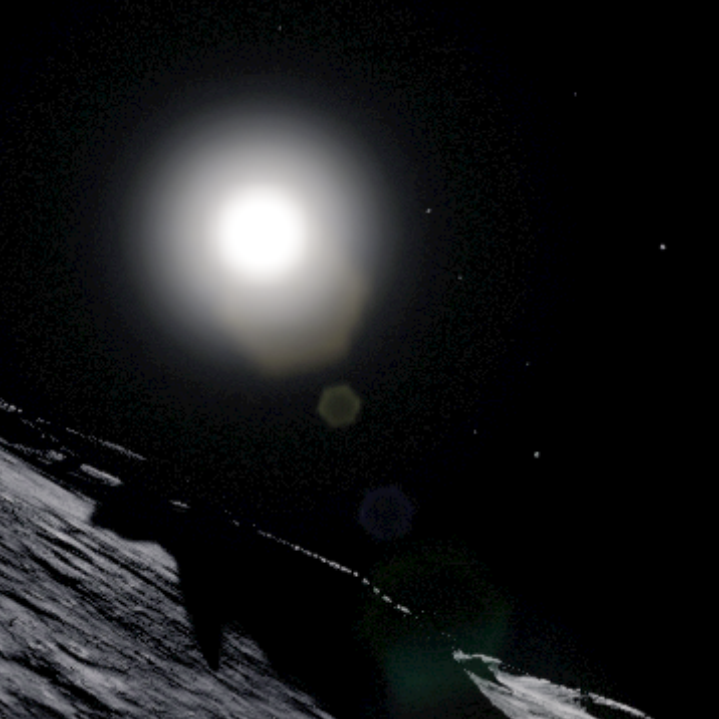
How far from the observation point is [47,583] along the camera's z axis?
12.9 metres

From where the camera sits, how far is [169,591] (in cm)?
1938

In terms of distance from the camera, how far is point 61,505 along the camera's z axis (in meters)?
23.9

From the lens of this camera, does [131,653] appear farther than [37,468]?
No

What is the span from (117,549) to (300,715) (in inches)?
410

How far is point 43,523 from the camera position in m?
18.8

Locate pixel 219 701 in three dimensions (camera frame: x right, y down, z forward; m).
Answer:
(-2.72, 6.74, 11.63)

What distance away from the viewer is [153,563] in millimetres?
22701

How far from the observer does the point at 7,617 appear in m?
9.88

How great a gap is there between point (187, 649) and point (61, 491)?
16.3 meters

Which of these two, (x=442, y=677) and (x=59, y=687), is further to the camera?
(x=442, y=677)

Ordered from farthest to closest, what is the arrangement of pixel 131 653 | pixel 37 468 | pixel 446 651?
pixel 446 651
pixel 37 468
pixel 131 653

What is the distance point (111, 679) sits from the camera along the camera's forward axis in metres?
9.72

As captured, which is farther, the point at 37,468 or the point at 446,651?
the point at 446,651

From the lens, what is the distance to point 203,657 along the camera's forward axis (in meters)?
14.1

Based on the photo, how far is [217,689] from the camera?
12310mm

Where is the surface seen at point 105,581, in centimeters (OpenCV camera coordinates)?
(-657, 587, 1593)

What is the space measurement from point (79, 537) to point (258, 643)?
6601 millimetres

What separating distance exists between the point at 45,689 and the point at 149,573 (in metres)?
12.9

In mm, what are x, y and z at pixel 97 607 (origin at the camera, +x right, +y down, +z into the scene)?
(-5681, 5477, 13255)

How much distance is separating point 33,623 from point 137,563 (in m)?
11.2

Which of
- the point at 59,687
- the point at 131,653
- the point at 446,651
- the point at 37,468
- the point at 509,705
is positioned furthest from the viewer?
the point at 509,705

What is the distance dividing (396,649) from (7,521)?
863 inches
